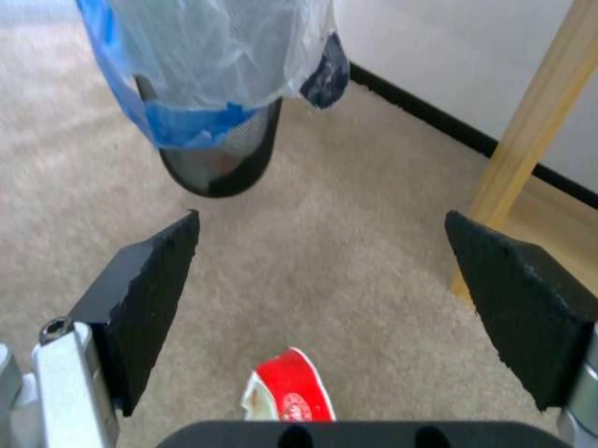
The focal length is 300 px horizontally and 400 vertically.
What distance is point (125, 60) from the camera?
26.0 centimetres

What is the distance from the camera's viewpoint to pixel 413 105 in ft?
3.412

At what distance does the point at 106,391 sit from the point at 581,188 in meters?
1.177

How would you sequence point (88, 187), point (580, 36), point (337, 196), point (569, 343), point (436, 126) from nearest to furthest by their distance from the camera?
point (569, 343) → point (580, 36) → point (88, 187) → point (337, 196) → point (436, 126)

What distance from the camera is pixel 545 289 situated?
76 mm

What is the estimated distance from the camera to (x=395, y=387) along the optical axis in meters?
0.415

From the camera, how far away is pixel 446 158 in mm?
892

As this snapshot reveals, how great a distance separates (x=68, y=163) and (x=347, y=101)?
768 millimetres

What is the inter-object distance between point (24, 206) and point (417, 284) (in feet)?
2.165

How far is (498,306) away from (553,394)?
21 millimetres

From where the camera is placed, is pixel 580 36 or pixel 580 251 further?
pixel 580 251

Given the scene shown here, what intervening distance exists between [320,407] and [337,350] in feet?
0.299

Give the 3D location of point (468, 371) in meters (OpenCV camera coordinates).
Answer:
(0.253, 0.167, 0.455)

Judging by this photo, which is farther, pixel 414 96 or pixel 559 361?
pixel 414 96

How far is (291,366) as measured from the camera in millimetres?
373

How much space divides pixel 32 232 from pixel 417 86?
1051 mm

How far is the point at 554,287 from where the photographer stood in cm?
7.6

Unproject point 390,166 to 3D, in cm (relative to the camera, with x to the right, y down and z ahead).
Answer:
(23.1, -11.2, 78.9)

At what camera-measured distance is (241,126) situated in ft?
1.023

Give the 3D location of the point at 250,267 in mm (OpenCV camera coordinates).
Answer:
(-82, 54, 493)

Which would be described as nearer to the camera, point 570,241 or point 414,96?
point 570,241

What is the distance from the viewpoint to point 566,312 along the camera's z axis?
2.79 inches

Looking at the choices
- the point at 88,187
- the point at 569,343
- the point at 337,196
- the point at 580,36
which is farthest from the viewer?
the point at 337,196
